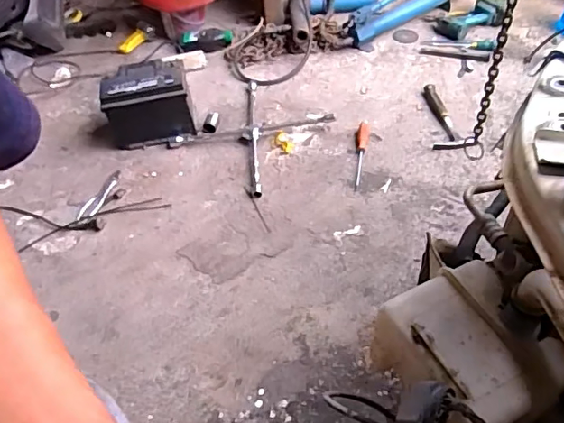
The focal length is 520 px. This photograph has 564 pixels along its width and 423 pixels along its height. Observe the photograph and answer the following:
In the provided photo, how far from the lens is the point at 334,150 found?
5.318 ft

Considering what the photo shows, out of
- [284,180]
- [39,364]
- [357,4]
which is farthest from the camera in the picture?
[357,4]

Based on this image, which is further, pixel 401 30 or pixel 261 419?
pixel 401 30

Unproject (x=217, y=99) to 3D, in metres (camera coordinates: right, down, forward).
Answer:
(-0.229, -0.404, 1.897)

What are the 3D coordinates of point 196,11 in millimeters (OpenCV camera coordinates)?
(-331, -781, 2056)

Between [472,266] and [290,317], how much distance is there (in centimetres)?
76.7

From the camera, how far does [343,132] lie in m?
1.679

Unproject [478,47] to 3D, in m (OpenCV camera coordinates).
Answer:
(0.763, -0.637, 1.961)

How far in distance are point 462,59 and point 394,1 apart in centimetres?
44.9

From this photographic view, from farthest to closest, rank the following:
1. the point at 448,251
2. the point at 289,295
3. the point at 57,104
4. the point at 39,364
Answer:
the point at 57,104 > the point at 289,295 > the point at 448,251 > the point at 39,364

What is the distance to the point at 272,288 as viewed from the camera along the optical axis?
1.290m

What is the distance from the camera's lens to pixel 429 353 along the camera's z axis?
44.1 centimetres

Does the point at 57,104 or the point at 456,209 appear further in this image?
the point at 57,104

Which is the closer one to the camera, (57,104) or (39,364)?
(39,364)

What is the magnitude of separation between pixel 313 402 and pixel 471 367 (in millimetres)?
713

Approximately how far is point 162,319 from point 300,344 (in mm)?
344

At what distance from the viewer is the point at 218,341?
1.206 m

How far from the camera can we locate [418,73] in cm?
188.5

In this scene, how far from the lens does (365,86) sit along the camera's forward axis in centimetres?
187.0

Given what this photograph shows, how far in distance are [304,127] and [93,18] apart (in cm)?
120.1

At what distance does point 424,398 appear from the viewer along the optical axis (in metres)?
0.407

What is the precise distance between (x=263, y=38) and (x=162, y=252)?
3.490 feet

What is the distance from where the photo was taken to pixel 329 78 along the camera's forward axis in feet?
6.257
